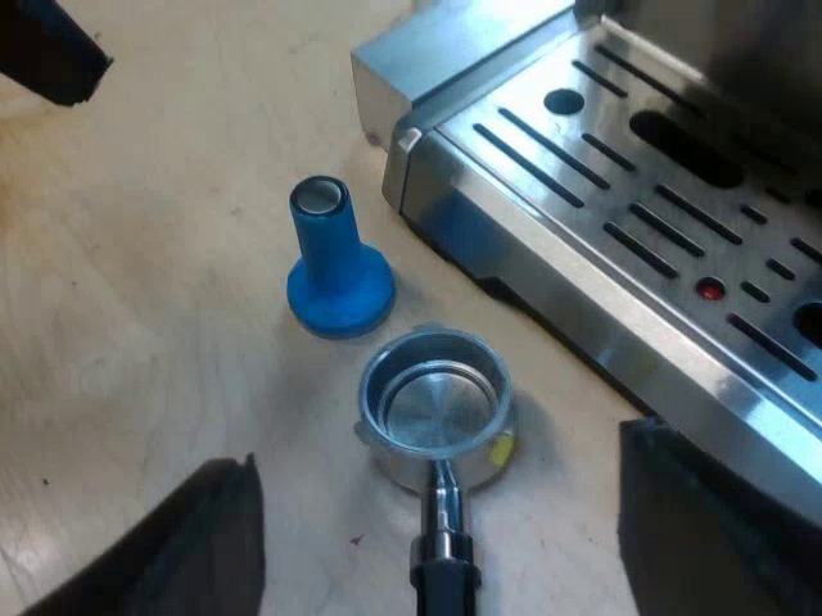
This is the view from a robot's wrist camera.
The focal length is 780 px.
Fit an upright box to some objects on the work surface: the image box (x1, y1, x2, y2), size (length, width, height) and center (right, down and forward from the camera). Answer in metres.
1. blue coffee tamper: [286, 176, 394, 338]; [0.048, 0.036, 0.070]; [-0.033, -0.018, 0.344] m

